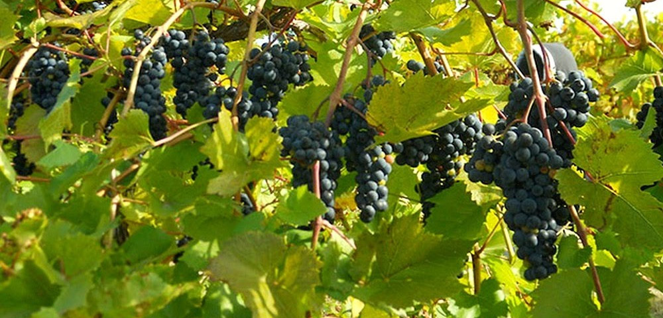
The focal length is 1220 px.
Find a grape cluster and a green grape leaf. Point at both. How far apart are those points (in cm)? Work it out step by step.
Grape cluster: at (525, 192), depth ≈ 144.4 cm
Green grape leaf: at (406, 264), depth ≈ 137.7 cm
Gap across the image ≈ 16.5 cm
Depth gap = 144.4 - 137.7 = 6.7 cm
Total distance = sqrt(gap across the image^2 + depth gap^2) = sqrt(16.5^2 + 6.7^2) = 17.8 cm
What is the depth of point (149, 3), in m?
1.714
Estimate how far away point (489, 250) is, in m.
1.982
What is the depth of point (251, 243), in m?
1.285
